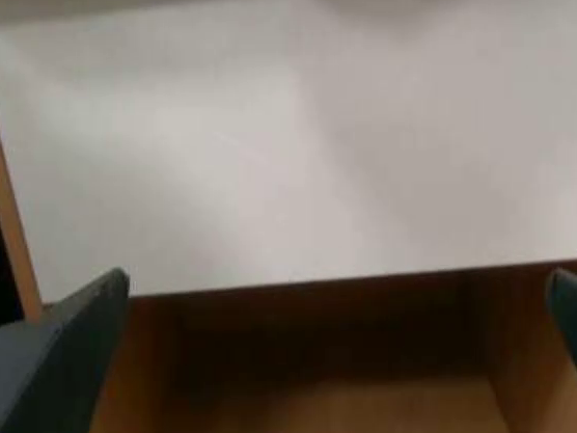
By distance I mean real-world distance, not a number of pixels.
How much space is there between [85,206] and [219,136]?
8.2 centimetres

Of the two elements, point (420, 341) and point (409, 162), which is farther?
point (420, 341)

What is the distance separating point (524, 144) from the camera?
26.7cm

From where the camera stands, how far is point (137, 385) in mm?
492

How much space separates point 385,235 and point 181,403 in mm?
358

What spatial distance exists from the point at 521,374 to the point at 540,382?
3.9cm

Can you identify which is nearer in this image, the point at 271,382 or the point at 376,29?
the point at 376,29

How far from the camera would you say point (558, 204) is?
27.7cm

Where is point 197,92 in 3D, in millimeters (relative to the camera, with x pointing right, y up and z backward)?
(-46, 46, -260)

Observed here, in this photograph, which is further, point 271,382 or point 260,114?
point 271,382

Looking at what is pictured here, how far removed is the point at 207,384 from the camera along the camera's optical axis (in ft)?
1.901

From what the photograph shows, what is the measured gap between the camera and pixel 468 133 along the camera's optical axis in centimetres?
26.5

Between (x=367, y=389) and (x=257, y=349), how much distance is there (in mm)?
145

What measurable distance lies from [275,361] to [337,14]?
0.406 metres

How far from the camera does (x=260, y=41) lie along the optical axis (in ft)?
0.828

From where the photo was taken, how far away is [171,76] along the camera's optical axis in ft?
0.847

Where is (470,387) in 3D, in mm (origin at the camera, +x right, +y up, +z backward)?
(194, -136, -528)

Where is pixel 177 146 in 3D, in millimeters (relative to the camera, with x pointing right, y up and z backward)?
(-58, 27, -270)

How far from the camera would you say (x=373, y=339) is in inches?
23.87

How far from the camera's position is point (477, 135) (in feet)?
0.872

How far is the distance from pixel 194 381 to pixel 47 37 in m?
0.394
